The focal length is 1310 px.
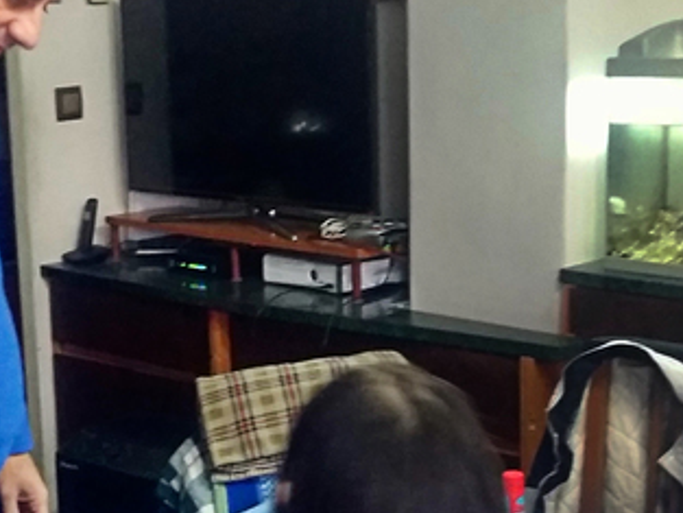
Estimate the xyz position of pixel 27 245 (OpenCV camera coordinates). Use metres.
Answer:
(-0.80, -0.03, 3.30)

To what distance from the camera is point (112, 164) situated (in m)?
3.46

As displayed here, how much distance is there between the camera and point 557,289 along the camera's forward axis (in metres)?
2.59

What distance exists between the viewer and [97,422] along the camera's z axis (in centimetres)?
330

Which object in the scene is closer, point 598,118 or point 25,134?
point 598,118

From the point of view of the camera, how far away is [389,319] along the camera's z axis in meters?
2.73

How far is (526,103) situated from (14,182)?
1.38 metres

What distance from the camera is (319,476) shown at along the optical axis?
856 millimetres

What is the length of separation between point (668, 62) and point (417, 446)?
68.6 inches

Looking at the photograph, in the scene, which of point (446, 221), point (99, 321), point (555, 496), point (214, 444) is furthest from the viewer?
point (99, 321)

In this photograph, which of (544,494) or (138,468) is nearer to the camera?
(544,494)

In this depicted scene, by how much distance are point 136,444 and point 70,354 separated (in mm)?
430

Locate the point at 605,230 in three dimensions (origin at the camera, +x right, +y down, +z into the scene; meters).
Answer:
(0.53, -0.05, 2.64)

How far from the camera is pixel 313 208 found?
9.98 feet

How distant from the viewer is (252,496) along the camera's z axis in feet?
7.61

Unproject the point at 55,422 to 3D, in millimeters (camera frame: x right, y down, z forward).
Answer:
(-756, 438, 3439)

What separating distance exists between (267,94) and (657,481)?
5.21ft

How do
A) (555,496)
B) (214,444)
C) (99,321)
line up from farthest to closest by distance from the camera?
(99,321), (214,444), (555,496)

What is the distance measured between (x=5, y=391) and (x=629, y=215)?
153 cm

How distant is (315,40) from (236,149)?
1.26 ft

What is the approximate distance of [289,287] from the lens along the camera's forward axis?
3.01m

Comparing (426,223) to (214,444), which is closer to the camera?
(214,444)

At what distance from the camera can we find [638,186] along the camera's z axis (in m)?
2.59
